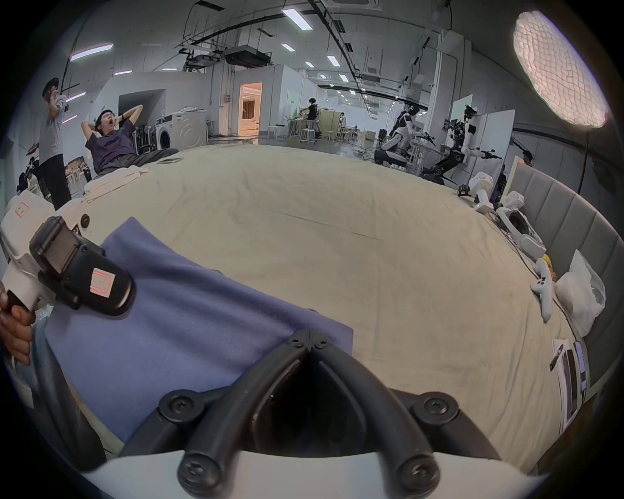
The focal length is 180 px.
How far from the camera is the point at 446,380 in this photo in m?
0.108

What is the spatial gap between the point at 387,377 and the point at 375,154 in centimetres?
414.9

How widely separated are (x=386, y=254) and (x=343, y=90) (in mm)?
7328

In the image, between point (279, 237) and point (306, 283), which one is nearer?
point (306, 283)

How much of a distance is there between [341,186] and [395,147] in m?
3.938

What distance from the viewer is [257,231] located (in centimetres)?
24.6

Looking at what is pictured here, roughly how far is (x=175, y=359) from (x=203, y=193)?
1.117 feet

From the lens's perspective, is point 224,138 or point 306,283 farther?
point 224,138

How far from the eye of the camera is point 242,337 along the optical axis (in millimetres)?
115

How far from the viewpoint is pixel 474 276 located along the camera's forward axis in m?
0.227

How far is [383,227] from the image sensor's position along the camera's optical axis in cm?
30.4

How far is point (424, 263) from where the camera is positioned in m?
0.238

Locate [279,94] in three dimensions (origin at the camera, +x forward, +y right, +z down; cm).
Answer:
(482.1, -113.5, -536.7)

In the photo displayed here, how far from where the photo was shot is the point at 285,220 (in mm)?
279

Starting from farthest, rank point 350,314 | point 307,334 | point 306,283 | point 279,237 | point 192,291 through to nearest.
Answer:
point 279,237 > point 306,283 > point 350,314 > point 192,291 > point 307,334

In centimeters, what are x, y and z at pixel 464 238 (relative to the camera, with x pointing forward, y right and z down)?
(33.0, 35.1, -2.6)

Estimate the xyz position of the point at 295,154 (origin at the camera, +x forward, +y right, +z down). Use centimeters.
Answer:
(76.4, -7.7, -43.4)

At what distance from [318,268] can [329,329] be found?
0.091m

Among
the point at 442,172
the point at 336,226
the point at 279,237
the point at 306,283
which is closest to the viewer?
the point at 306,283

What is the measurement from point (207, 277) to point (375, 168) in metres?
0.824

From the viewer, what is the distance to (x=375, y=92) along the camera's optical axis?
4.609 meters

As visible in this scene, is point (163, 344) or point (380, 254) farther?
point (380, 254)

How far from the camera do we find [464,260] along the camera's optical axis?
26.0 centimetres
